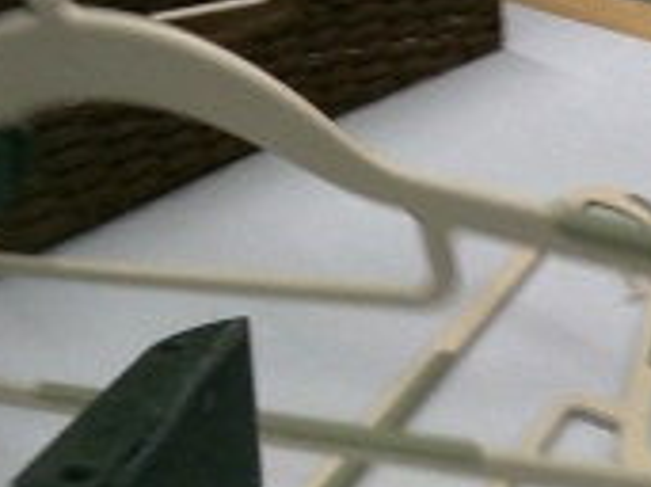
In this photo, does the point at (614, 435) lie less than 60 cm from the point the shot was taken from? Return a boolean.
true
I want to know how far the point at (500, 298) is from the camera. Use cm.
33.8 cm
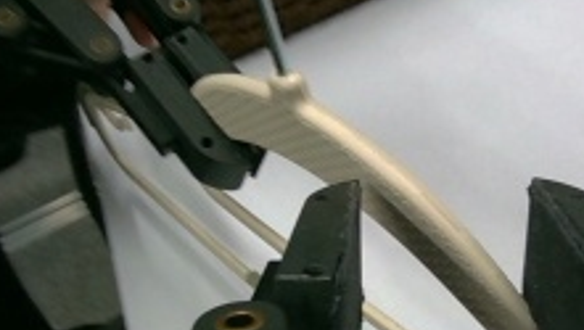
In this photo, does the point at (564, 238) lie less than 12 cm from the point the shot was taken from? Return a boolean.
true
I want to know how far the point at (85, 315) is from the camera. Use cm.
122.8 cm
